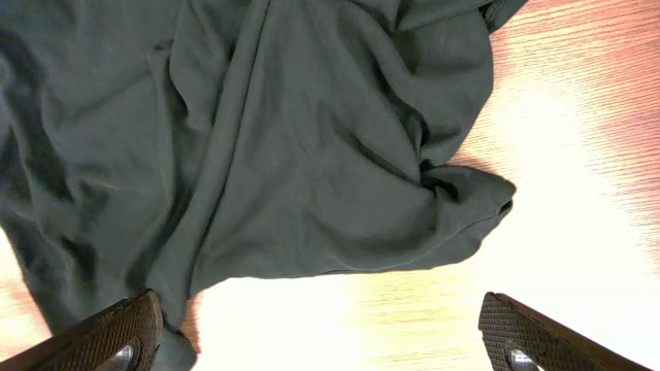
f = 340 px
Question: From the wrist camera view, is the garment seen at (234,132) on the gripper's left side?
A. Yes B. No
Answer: A.

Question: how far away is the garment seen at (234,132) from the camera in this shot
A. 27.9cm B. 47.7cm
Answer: A.

